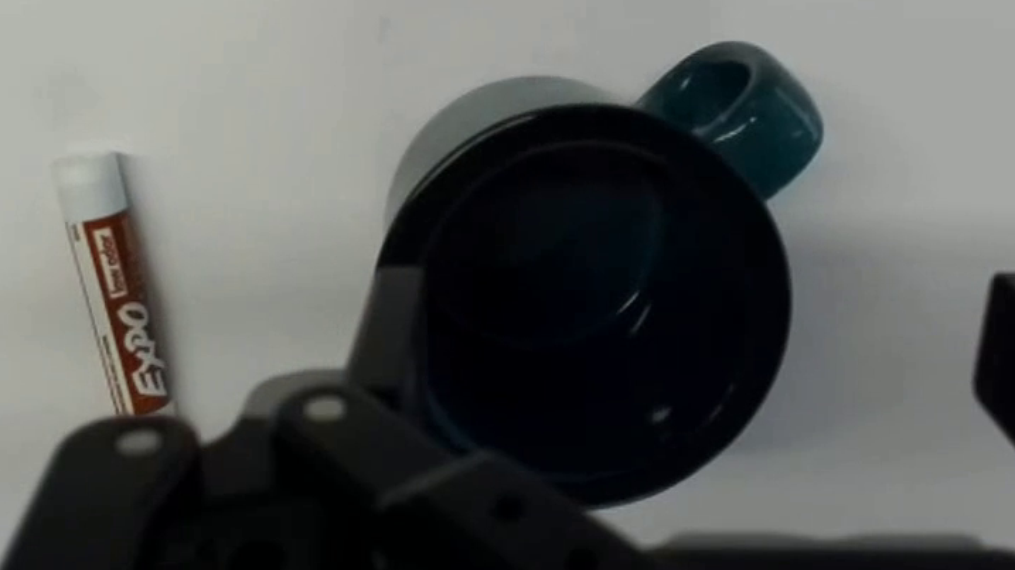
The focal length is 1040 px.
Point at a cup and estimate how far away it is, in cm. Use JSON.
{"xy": [581, 221], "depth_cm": 30.1}
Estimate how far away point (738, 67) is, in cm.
29.3
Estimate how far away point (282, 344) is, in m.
0.34
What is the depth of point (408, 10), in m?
0.31
